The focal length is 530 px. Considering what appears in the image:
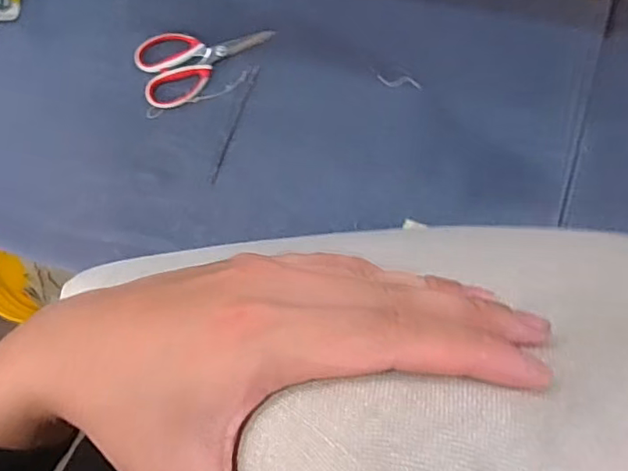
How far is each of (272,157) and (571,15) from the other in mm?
409

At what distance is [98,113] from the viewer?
2.306ft

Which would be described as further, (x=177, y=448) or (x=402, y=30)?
(x=402, y=30)

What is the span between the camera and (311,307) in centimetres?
18.8

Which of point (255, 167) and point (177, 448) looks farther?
point (255, 167)

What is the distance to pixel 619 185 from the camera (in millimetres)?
712

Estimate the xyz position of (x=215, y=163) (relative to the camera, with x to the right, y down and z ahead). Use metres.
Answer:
(-0.134, -0.099, 0.700)

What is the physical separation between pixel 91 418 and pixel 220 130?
54.2 centimetres

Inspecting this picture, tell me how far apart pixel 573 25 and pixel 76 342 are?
71.3 cm

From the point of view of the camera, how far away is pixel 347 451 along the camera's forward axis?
0.540ft

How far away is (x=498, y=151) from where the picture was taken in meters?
0.71

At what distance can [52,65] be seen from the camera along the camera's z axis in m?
0.70

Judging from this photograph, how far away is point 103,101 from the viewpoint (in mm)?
698

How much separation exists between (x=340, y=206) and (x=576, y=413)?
0.53m

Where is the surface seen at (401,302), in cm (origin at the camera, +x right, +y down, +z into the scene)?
(2.9, 2.2, 20.0)

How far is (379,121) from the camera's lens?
0.70 meters

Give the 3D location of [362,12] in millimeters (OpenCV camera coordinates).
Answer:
(61, -293, 686)

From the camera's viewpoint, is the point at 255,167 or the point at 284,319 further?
the point at 255,167

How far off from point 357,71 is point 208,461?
592mm

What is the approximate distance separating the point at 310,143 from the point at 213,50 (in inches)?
7.27

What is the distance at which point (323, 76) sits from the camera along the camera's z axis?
0.69 metres
